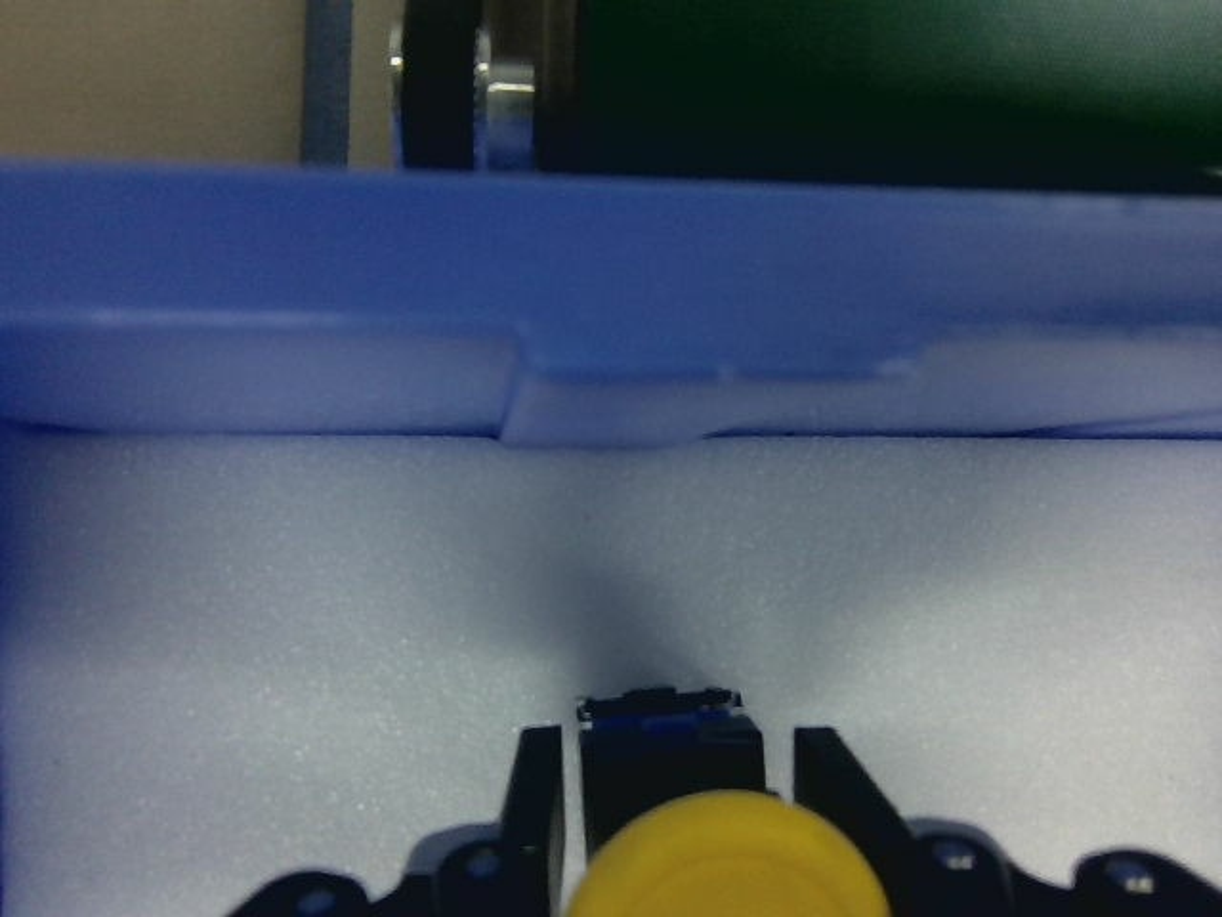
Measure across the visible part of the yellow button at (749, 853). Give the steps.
Physical size ≈ 3.3 cm
Endpoints: (598, 853), (860, 853)
Apparent size = 860 - 598 = 262 px
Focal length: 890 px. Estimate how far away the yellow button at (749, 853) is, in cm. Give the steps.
Distance = focal length · physical size / apparent size = 890 · 3.3 / 262 = 11.2 cm
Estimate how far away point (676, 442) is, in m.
0.163
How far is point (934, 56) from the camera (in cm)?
14.0
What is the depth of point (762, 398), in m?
0.085
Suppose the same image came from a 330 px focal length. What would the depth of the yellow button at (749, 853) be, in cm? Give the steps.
Distance = focal length · physical size / apparent size = 330 · 3.3 / 262 = 4.2 cm
